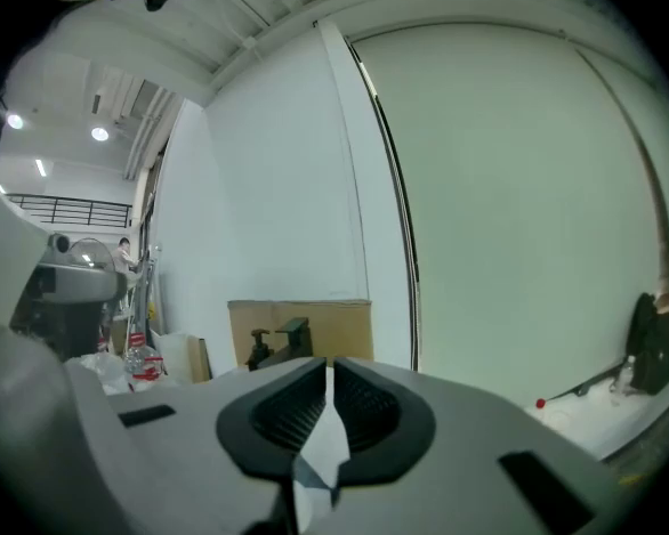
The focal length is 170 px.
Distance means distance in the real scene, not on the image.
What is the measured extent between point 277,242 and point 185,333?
991 millimetres

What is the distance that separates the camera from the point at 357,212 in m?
0.438

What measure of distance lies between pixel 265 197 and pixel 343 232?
1.140 feet

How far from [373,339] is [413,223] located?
14.70 inches

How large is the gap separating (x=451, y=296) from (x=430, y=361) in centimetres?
22.1

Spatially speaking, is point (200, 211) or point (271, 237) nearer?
point (271, 237)

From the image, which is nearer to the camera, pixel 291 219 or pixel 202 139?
pixel 291 219

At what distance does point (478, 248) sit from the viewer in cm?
45.2

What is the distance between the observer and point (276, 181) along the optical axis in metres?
0.571

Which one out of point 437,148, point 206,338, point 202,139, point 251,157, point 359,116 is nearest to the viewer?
point 359,116

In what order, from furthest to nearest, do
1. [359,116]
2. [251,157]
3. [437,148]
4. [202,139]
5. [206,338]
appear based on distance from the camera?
[202,139] → [206,338] → [251,157] → [437,148] → [359,116]

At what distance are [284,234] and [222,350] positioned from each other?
680 millimetres

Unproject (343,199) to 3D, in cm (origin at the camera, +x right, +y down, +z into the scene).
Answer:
(2.5, -19.4, 46.9)

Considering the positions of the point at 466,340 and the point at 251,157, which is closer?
the point at 466,340

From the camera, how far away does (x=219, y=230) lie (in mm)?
713

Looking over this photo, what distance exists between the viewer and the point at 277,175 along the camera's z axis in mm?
570

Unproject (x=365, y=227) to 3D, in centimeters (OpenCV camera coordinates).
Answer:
(7.8, -9.9, 41.7)

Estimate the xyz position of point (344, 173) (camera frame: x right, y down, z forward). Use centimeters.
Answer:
(3.0, -27.4, 46.9)

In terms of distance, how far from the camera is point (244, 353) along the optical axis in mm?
603

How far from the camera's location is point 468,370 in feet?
1.441

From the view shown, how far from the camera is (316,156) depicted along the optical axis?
507 millimetres

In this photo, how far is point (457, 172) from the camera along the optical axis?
0.473 meters

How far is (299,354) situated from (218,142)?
123.4 cm
